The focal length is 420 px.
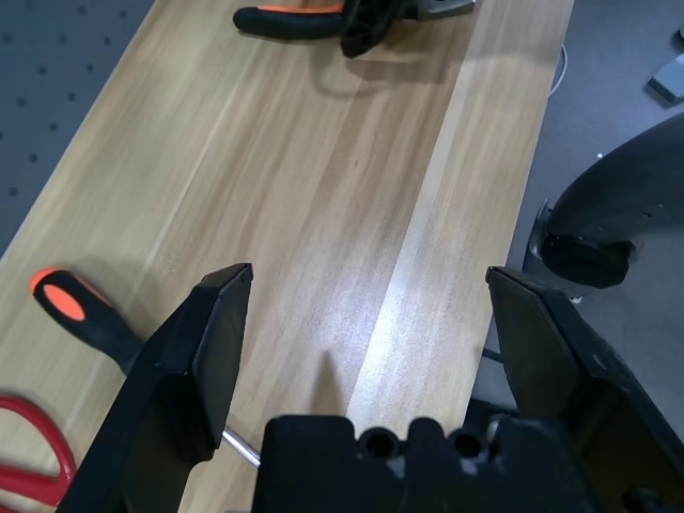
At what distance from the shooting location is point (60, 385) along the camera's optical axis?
0.227 m

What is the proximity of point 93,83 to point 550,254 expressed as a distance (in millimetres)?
443

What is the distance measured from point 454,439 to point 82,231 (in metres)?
0.264

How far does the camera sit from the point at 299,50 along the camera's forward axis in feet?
0.891

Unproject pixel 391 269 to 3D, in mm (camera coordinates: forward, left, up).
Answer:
(215, -27, -7)

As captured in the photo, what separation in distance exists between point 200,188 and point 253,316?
0.286ft

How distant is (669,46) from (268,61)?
38.99 inches

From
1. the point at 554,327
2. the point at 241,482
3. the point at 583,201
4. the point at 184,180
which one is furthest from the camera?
the point at 583,201

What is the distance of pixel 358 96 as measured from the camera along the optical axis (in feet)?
0.829

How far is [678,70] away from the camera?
83.0 cm

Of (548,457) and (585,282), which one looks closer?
(548,457)

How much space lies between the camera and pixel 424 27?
261mm

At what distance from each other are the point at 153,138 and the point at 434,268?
0.194 metres

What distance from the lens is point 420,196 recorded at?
0.225 m

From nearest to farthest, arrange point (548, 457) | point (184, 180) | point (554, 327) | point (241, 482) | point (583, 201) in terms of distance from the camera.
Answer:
point (548, 457) < point (554, 327) < point (241, 482) < point (184, 180) < point (583, 201)

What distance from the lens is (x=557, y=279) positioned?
477 mm

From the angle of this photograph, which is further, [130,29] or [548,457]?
[130,29]

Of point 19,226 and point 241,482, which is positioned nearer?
point 241,482

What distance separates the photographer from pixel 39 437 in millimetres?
221

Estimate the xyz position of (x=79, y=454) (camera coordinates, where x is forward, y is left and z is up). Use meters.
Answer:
(0.213, 0.133, -0.102)

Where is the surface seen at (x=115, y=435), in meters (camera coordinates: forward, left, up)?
(0.066, 0.036, -0.029)

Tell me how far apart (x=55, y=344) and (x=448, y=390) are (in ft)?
0.705

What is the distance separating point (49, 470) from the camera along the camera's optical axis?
214 millimetres
